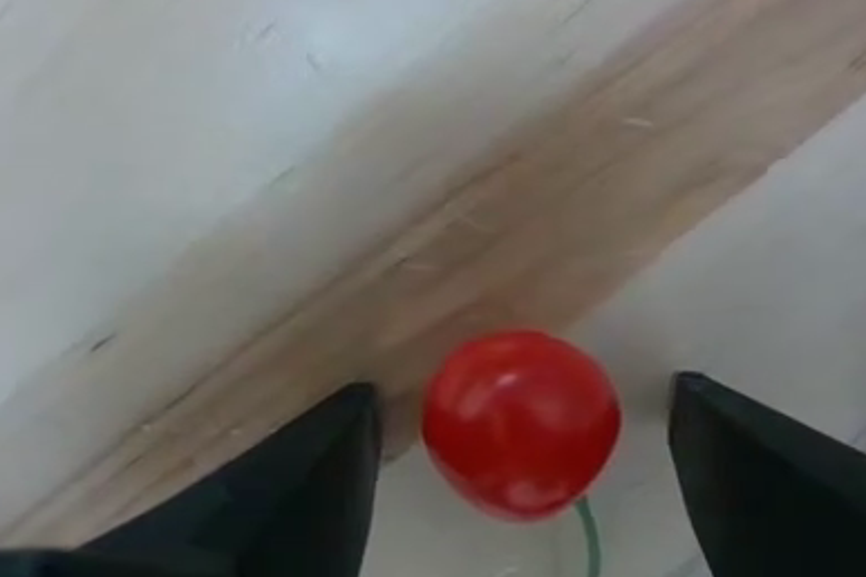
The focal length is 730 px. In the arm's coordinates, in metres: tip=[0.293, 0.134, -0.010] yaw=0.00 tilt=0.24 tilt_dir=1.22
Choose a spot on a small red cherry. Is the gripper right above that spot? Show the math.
Small red cherry: at (518, 421)
Spot straight below the gripper: (519, 409)
Error right in the image ≈ -0.002 m
Error up in the image ≈ 0.003 m
Image right, in the arm's axes = (cos(yaw), sin(yaw)) = (cos(0.00), sin(0.00)) = (1.000, 0.000)
Image up, in the arm's axes = (-sin(yaw), cos(yaw)) = (0.000, 1.000)
Move = error right * image right + error up * image up = -0.002 * (1.000, 0.000) + 0.003 * (0.000, 1.000) = (-0.002, 0.003) m
New position = tip + move = (0.293, 0.134) + (-0.002, 0.003) = (0.291, 0.137) m
Length of the move = sqrt((-0.002)^2 + 0.003^2) = 0.004 m
Lined up (within 0.02 m)? 0.004 < 0.02, so yes
